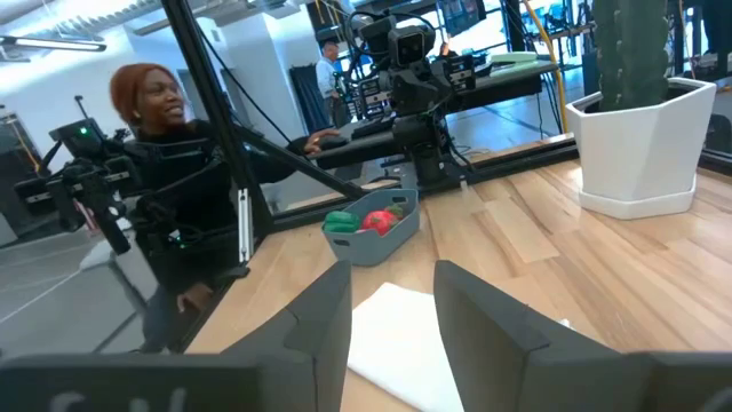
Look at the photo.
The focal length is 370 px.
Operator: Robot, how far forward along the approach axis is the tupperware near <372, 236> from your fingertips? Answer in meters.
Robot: 0.368 m
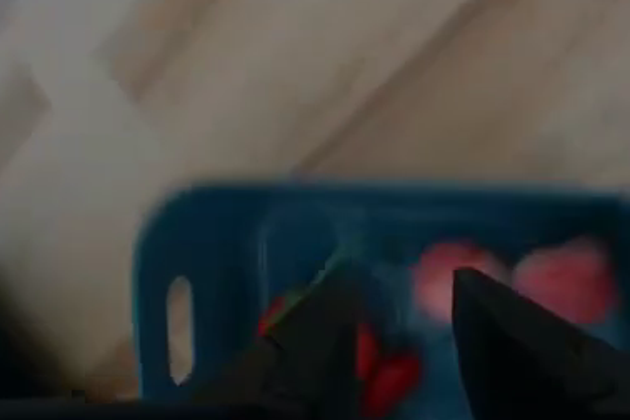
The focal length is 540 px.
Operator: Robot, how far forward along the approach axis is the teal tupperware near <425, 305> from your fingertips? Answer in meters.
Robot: 0.060 m
